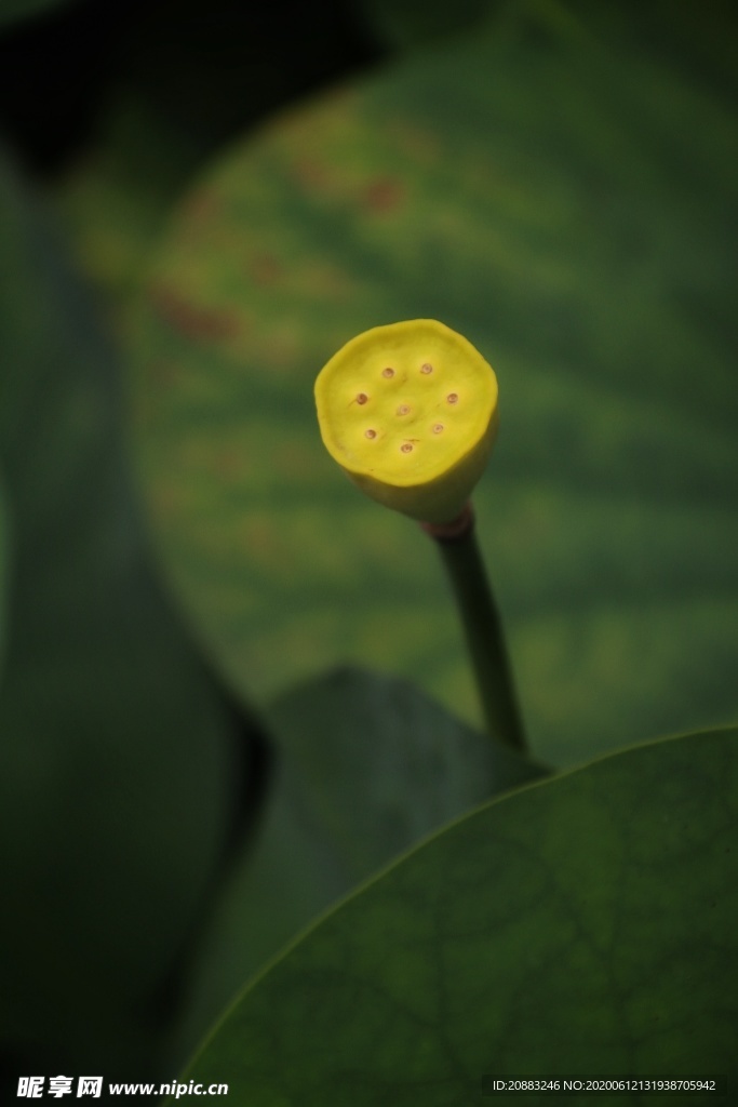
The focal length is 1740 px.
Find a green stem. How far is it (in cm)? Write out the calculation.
Pixel: (480, 628)
Edges: (452, 523), (513, 747)
Size in the image = √((513 - 452)² + (747 - 523)²) = 232 px
True size ≈ 4.4 cm
Depth = focal length × true size / size in the image = 1740 × 4.4 / 232 = 33.0 cm
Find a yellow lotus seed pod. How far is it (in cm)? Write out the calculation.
Pixel: (411, 416)
Edges: (377, 328), (448, 520)
Size in the image = √((448 - 377)² + (520 - 328)²) = 205 px
True size ≈ 3.5 cm
Depth = focal length × true size / size in the image = 1740 × 3.5 / 205 = 29.7 cm
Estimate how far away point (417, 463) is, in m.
0.294
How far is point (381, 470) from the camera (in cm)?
29.3
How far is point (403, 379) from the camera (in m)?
0.302
